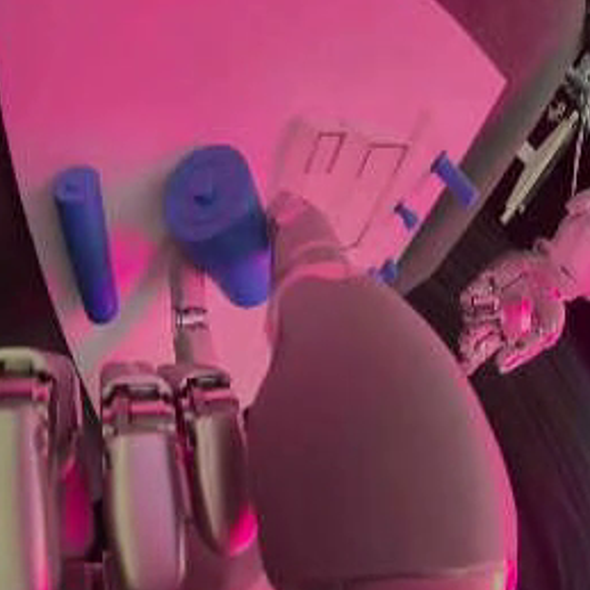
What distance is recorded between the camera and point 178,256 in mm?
128

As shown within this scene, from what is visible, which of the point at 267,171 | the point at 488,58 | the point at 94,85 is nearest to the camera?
the point at 94,85

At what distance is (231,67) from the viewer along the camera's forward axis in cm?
9.4

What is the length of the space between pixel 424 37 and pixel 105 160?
0.167m

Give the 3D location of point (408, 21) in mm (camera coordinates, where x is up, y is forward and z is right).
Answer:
(111, 131, 59)

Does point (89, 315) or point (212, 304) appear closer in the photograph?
point (89, 315)

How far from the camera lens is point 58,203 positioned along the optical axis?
0.070 metres

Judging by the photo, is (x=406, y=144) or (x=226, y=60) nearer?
(x=226, y=60)

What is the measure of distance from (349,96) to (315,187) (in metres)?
0.041

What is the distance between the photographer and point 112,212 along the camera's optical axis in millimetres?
97

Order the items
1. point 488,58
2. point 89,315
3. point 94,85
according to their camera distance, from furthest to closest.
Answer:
point 488,58 → point 89,315 → point 94,85

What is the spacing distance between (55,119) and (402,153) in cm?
16.7

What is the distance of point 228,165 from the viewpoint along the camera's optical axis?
112 millimetres

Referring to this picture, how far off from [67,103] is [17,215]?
0.111 ft

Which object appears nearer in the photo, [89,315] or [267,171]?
[89,315]

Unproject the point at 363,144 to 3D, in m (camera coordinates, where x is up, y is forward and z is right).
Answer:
(0.059, 0.146, 0.034)

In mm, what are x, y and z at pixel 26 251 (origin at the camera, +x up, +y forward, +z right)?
(14, 80, -91)

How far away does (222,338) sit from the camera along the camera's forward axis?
0.216 m

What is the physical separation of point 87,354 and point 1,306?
5.3cm

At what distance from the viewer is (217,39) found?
8.5cm

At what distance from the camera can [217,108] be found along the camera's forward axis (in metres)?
0.101

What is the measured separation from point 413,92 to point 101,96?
17.2 cm

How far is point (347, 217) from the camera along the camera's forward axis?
0.186 meters
